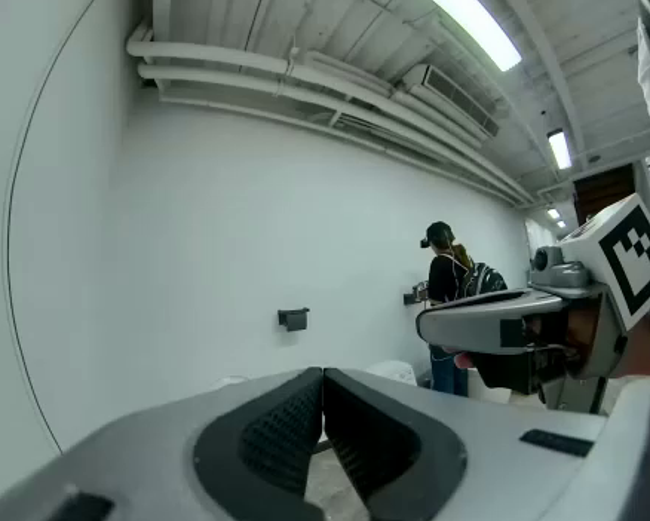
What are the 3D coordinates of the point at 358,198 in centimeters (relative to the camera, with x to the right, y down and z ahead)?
(28.4, -52.9, 185.2)

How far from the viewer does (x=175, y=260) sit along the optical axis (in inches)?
45.13

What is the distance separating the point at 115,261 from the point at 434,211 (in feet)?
9.293

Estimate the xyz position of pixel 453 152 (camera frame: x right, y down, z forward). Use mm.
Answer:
(1430, -1196, 2164)

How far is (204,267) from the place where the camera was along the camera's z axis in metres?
1.218

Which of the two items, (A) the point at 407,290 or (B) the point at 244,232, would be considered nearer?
(B) the point at 244,232

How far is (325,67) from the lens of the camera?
129.5cm

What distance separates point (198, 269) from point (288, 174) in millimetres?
916

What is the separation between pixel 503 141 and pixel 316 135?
8.862 feet

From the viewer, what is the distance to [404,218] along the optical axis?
208.9 cm

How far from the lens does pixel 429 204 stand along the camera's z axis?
92.36 inches

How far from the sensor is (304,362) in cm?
142.2

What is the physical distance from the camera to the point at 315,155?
1713 mm

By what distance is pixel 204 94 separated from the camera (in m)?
1.300

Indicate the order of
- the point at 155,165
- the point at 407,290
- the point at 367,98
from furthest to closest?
1. the point at 407,290
2. the point at 367,98
3. the point at 155,165

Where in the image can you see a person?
[447, 279]

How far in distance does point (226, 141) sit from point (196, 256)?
0.831m

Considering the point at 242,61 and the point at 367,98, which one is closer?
the point at 242,61
